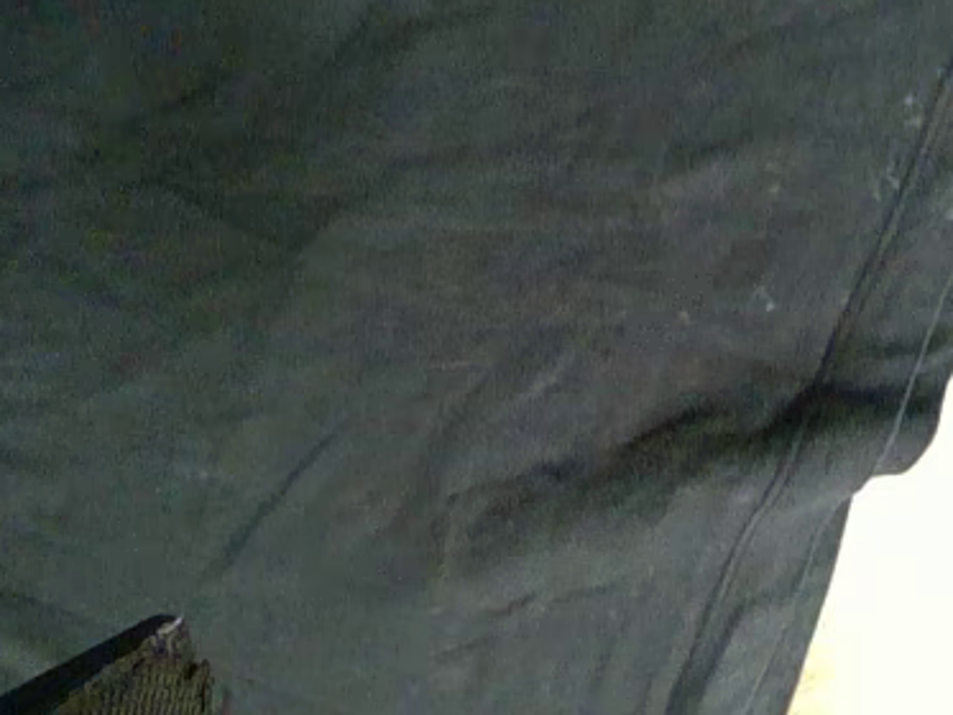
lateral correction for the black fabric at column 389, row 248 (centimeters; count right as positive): -5.5
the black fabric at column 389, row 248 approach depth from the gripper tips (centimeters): 15.0
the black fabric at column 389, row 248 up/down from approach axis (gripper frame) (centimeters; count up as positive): +0.3
